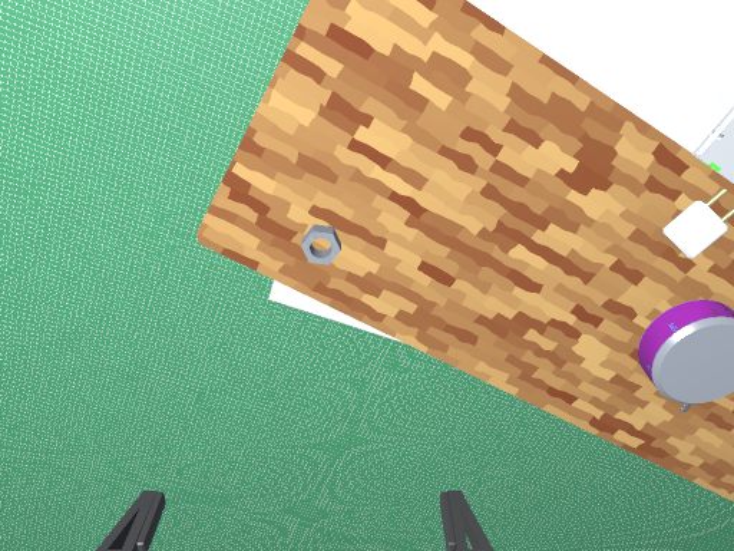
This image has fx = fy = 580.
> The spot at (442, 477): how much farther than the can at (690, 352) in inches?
Approximately 39.9 in.
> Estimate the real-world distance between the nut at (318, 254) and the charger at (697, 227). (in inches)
Approximately 11.0 in.
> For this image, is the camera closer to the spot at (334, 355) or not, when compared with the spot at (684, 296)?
Nope.
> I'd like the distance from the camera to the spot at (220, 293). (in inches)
Approximately 47.6 in.
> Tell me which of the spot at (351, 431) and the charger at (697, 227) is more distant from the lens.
The spot at (351, 431).
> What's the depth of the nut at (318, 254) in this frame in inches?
Approximately 17.3 in.
